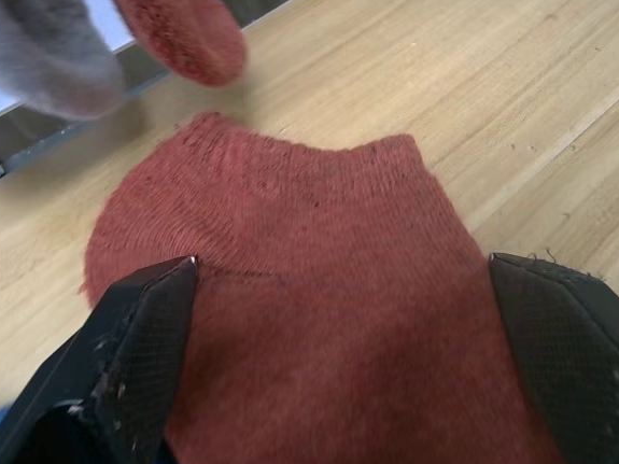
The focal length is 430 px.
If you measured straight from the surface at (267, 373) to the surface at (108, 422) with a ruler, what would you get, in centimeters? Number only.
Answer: 3.7
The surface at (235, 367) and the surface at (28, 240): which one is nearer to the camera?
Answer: surface at (235, 367)
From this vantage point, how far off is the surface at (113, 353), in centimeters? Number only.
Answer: 6.1
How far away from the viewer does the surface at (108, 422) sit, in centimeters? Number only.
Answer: 5.9
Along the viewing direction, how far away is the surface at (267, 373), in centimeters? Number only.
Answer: 9.0
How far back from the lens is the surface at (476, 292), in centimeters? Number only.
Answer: 9.6
